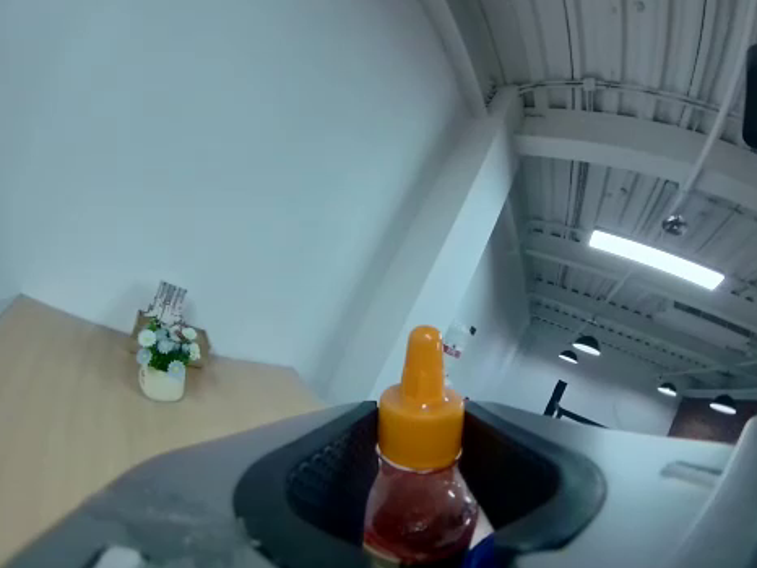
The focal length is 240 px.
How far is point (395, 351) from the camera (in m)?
1.179
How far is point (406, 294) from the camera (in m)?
1.226
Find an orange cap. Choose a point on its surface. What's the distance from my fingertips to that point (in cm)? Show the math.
Where the fingertips would meet: at (425, 387), depth ≈ 11.0 cm
Orange cap: at (419, 413), depth ≈ 8.4 cm
Ahead = object depth - fingertip depth = 8.4 - 11.0 = -2.6 cm
Right of the fingertips ≈ -0.4 cm
Down from the fingertips ≈ -0.2 cm
Distance = sqrt(ahead^2 + right^2 + down^2) = sqrt((-2.6)^2 + (-0.4)^2 + (-0.2)^2) = 2.6 cm
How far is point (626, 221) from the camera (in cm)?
203.3
